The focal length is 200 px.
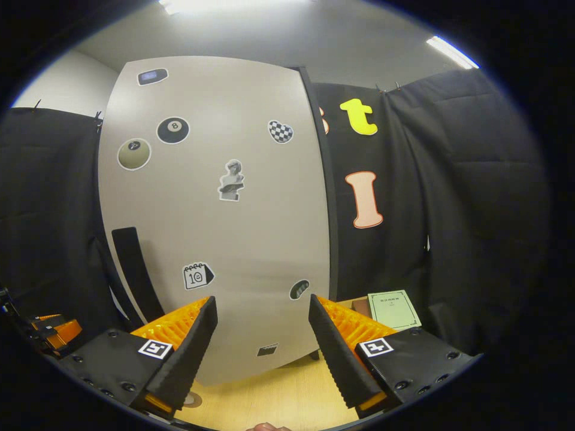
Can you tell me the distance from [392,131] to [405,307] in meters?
1.043

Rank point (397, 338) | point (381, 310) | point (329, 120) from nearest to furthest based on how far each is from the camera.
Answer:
point (397, 338), point (381, 310), point (329, 120)

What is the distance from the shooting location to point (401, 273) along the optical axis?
0.885 metres

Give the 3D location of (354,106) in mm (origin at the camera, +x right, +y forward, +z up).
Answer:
(425, 916, 733)

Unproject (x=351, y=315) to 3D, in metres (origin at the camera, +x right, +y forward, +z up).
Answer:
(0.046, 0.107, -0.075)

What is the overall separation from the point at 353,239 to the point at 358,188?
281mm

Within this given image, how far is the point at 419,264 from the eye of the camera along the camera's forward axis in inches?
33.27

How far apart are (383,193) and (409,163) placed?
0.940 ft

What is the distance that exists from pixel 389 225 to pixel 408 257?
237mm

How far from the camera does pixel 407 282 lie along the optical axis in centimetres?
86.2

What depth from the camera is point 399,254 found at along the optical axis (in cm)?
89.8

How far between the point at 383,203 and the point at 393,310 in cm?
60.5

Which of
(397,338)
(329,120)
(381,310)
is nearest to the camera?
(397,338)

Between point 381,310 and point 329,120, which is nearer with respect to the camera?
point 381,310

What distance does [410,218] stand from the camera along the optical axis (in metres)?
0.891

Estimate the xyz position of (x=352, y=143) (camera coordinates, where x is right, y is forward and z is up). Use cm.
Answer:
(35.2, 89.9, 42.5)

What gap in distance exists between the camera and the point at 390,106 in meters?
0.916

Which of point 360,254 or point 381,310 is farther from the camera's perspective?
point 360,254

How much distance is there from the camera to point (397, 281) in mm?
888

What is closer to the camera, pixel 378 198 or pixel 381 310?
pixel 381 310

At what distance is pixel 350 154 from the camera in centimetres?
89.2

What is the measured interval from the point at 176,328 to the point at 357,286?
99.2 cm

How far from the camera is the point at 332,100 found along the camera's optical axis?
88.3 cm
